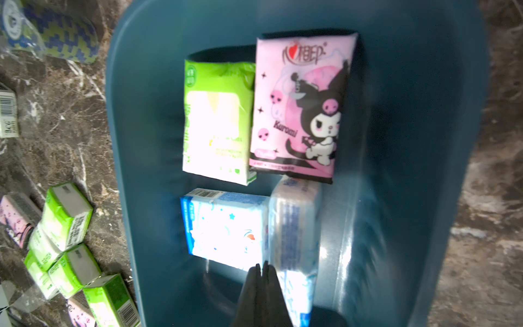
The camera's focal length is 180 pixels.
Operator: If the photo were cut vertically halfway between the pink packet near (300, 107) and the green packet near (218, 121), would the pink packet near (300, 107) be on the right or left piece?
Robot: right
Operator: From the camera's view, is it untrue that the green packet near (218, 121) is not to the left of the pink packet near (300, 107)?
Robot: yes
